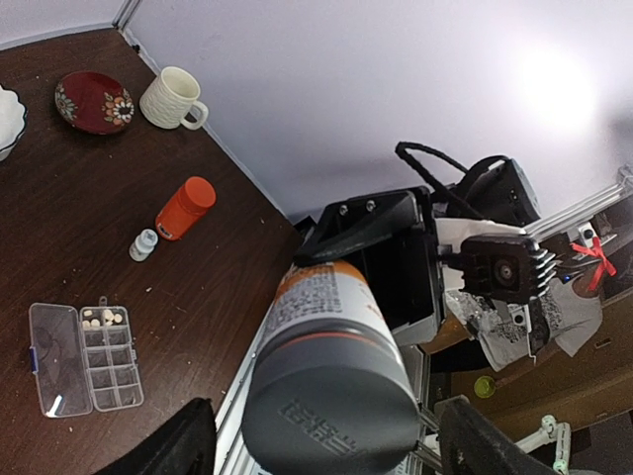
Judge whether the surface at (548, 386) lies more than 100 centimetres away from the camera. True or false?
true
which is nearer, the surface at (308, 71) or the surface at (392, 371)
the surface at (392, 371)
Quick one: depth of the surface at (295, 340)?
approx. 9.2 centimetres
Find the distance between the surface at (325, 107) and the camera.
approx. 64.9 centimetres
